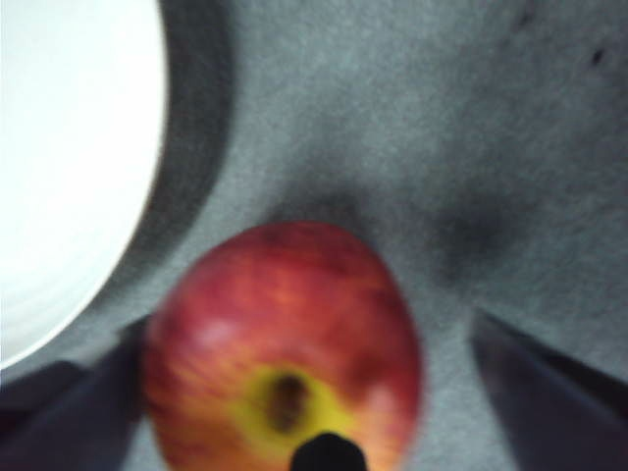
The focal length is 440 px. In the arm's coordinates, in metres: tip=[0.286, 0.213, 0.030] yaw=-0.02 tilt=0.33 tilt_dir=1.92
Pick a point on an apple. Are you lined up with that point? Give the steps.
Apple: at (282, 342)
Where the gripper would land: (321, 319)
Error right in the image ~ -0.004 m
Error up in the image ~ 0.005 m, ignoring height (the point only appears below the landing spot because of the viewpoint)
Image right, in the arm's axes = (cos(yaw), sin(yaw)) = (cos(-0.02), sin(-0.02)) = (1.000, -0.020)
Image up, in the arm's axes = (-sin(yaw), cos(yaw)) = (0.020, 1.000)
Move = error right * image right + error up * image up = -0.004 * (1.000, -0.020) + 0.005 * (0.020, 1.000) = (-0.004, 0.005) m
Target = tip + move = (0.286, 0.213) + (-0.004, 0.005) = (0.282, 0.218) m
Distance to move = sqrt((-0.004)**2 + 0.005**2) = 0.006 m
Lined up (within 0.02 m)? 0.006 < 0.02, so yes
